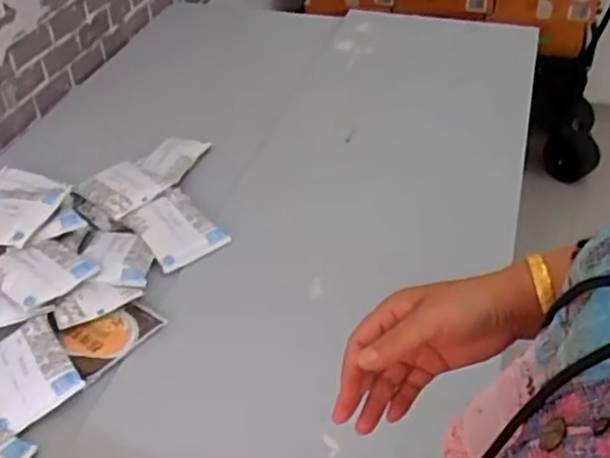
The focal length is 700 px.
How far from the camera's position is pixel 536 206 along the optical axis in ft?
7.03

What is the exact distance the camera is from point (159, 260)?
2.942ft

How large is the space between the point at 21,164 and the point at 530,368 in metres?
1.02

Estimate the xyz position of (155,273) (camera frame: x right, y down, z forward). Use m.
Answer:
(-0.189, 0.056, 0.879)

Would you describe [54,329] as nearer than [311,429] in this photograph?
No

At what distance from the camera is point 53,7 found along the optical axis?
3.932ft

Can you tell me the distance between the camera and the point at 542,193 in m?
2.17

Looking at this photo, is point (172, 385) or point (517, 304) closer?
point (517, 304)

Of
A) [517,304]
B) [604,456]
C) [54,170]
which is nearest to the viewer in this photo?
[604,456]

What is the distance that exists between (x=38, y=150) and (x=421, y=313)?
91.2 cm

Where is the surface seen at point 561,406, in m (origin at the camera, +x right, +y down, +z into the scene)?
(0.111, 0.076, 0.303)

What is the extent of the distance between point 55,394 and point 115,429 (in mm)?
79

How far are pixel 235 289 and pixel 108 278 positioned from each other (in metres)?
0.15

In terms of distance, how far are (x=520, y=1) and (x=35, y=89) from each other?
1.20 metres

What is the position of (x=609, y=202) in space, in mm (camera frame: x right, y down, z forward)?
(957, -84, 2196)

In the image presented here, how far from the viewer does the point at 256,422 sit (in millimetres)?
709

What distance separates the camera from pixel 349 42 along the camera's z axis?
4.423 feet

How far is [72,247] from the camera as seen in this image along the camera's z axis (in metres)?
0.90

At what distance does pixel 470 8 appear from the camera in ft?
6.12

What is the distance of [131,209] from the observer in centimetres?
94.0

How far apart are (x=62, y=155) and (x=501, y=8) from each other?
3.683 feet

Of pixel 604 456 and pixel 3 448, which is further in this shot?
pixel 3 448

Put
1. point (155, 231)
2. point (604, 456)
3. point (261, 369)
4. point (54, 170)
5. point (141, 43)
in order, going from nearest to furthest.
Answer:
point (604, 456)
point (261, 369)
point (155, 231)
point (54, 170)
point (141, 43)
